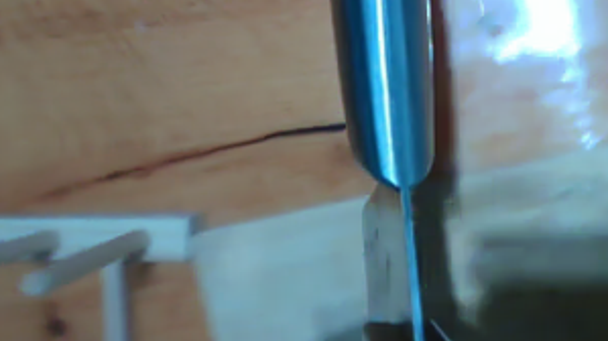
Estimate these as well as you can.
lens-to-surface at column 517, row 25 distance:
372 millimeters
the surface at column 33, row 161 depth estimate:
424 millimeters
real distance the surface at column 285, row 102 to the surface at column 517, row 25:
100 millimeters
